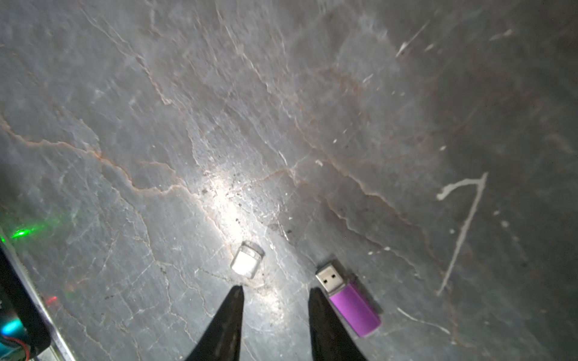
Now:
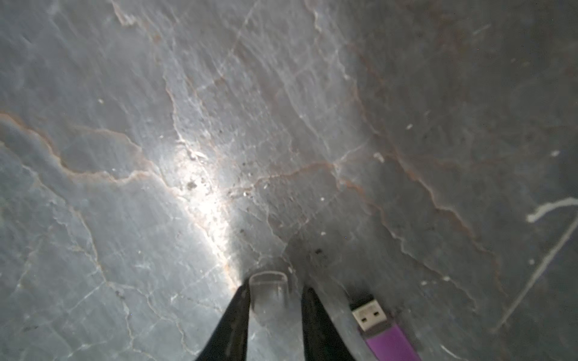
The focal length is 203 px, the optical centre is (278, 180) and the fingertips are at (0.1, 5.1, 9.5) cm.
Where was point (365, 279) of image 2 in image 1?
[325, 251]
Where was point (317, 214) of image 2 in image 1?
[284, 205]
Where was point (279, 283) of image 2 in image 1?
[263, 257]
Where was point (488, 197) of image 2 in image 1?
[402, 183]
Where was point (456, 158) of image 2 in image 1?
[372, 158]
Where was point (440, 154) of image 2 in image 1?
[360, 156]
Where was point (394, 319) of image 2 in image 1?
[349, 281]
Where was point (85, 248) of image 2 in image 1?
[143, 238]
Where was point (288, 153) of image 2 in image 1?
[260, 166]
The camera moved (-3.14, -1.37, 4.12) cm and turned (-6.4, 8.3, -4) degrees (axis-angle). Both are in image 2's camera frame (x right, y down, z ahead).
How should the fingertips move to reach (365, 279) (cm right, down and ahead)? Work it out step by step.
Same point in image 1: (325, 251)
Lens distortion: small
Corrected for the turn = (325, 251) rotated by (6.4, -8.3, 4) degrees = (290, 227)
Disparity in x = 290 - 365 = -75 px
Pixels from centre = 290 - 278 = 12 px
Depth = (focal length * move right - pixels from centre * move ahead) / disparity = (203 * (-3.14) - 12 * 4.12) / (-75) = (-637.42 - 49.44) / (-75) = -686.86 / (-75) = 9.2 cm
Right of the camera ≈ 3.9 cm
Down from the camera ≈ 4.2 cm
From the fingertips = (right, down, depth) - fingertips = (3.9, 4.2, 9.2) - (0.1, 5.1, 9.5) = (3.8, -0.9, -0.3) cm
Between the fingers? maybe
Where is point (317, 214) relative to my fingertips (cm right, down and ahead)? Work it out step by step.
Same point in image 1: (284, 205)
Lens distortion: small
Corrected for the turn = (284, 205) rotated by (6.4, -8.3, 4) degrees = (254, 182)
Disparity in x = 254 - 317 = -63 px
Pixels from centre = 254 - 278 = -24 px
Depth = (focal length * move right - pixels from centre * move ahead) / disparity = (203 * (-3.14) - (-24) * 4.12) / (-63) = (-637.42 - (-98.88)) / (-63) = -538.54 / (-63) = 8.5 cm
Right of the camera = (x - centre x) * depth / focal length = (317 - 278) * 8.5 / 203 = 1.6 cm
Down from the camera = (y - centre y) * depth / focal length = (214 - 180) * 8.5 / 203 = 1.4 cm
From the fingertips = (right, down, depth) - fingertips = (1.6, 1.4, 8.5) - (0.1, 5.1, 9.5) = (1.5, -3.7, -1.0) cm
Between the fingers? no
